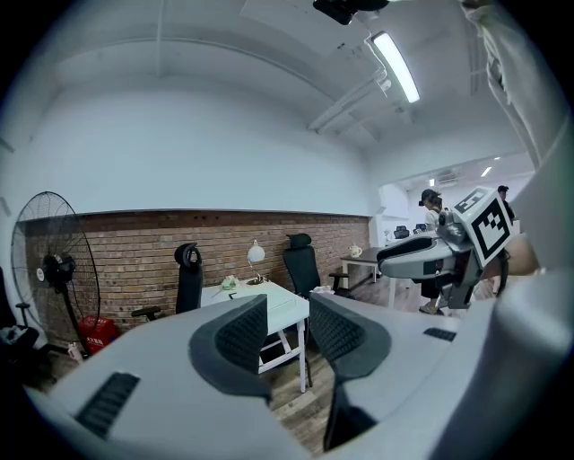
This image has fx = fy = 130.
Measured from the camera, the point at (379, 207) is 253.3 centimeters away.
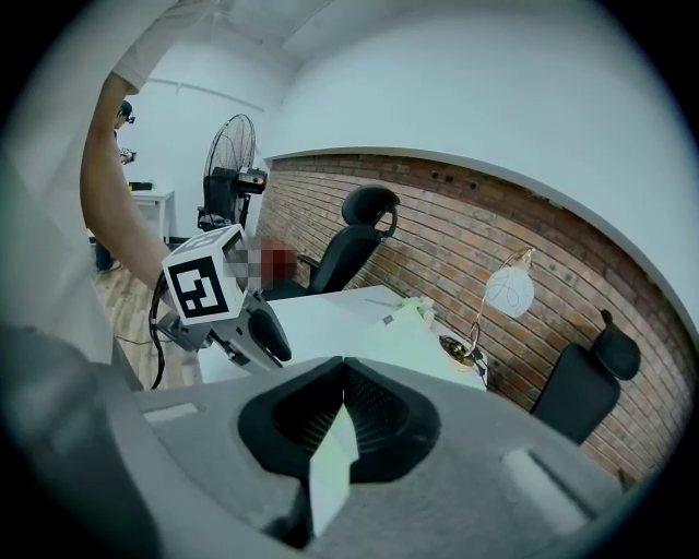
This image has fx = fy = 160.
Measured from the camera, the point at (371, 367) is 8.9 centimeters away.
